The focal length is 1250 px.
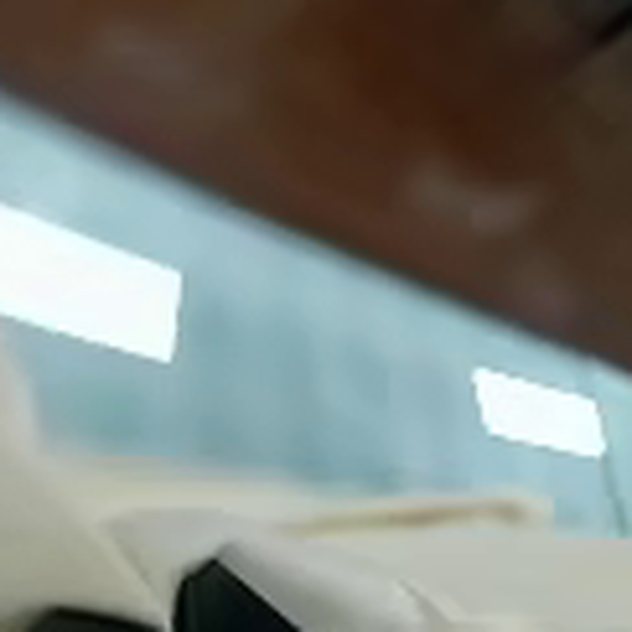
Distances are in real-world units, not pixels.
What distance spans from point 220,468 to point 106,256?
5.41 inches

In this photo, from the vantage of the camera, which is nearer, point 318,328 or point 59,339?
point 59,339

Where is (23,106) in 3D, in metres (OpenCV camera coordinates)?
(-0.167, -0.120, 0.705)

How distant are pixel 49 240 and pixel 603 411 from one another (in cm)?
58.5

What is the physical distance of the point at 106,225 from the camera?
28.04 inches

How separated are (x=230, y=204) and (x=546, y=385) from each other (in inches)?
13.91

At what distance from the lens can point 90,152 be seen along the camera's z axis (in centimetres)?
73.3

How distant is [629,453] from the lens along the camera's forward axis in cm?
109.3

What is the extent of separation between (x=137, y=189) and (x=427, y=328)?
0.280m

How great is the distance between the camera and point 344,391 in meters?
0.827

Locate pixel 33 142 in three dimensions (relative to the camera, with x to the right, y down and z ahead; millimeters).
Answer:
(-158, -98, 692)

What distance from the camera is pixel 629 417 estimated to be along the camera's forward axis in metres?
1.124

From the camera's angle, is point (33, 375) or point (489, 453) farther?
point (489, 453)

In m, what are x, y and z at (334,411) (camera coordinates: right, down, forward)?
(0.012, 0.062, 0.809)

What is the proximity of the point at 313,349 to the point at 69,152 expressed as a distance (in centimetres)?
21.0

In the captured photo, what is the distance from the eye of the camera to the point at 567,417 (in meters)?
1.040

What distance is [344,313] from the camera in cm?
86.4

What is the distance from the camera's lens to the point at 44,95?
72.4 cm

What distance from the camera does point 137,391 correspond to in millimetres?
681

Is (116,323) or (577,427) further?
(577,427)

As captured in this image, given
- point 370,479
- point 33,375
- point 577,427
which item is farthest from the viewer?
point 577,427

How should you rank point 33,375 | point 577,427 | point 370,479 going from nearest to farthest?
point 33,375 < point 370,479 < point 577,427

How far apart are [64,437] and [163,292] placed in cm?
13.3
